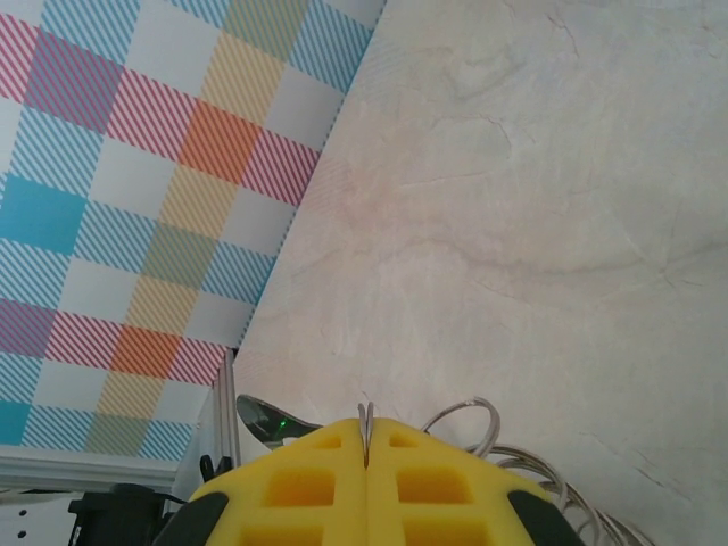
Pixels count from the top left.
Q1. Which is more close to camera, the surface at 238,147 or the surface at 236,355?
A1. the surface at 238,147

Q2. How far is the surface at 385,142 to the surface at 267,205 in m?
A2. ~0.288 m

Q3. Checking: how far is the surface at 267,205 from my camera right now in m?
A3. ~0.654 m

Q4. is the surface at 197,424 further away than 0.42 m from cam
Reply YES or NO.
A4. YES

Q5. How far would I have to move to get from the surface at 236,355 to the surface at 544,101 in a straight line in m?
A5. ~0.622 m

